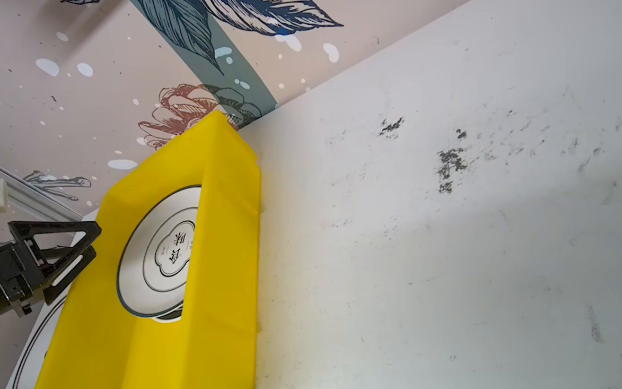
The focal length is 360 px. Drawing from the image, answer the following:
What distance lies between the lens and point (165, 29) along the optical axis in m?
0.52

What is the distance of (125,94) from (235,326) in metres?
0.46

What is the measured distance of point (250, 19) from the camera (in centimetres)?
50.5

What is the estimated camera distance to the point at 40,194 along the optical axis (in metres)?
0.81

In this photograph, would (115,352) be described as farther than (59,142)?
No

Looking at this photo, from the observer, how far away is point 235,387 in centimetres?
28.9

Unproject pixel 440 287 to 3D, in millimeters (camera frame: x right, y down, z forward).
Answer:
(101, 70, 280)

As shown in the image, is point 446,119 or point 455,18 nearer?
point 446,119

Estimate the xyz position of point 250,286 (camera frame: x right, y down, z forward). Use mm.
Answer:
(-65, 92, 367)

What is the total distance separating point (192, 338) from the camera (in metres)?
0.26

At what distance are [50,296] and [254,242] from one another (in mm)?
251

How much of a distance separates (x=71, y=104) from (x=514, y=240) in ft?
2.27

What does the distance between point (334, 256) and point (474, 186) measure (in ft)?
0.45

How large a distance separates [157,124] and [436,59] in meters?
0.47

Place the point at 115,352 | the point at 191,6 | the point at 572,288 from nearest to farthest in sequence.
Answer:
1. the point at 572,288
2. the point at 115,352
3. the point at 191,6

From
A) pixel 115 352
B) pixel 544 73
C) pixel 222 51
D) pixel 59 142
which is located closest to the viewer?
pixel 544 73

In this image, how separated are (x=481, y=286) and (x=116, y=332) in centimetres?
42.1

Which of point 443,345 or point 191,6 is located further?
point 191,6

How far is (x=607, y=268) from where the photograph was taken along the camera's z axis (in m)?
0.23

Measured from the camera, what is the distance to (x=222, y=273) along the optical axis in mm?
327

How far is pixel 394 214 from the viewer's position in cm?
34.2

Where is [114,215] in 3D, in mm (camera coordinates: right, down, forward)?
(-292, 31, 515)

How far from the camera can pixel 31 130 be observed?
2.197 ft
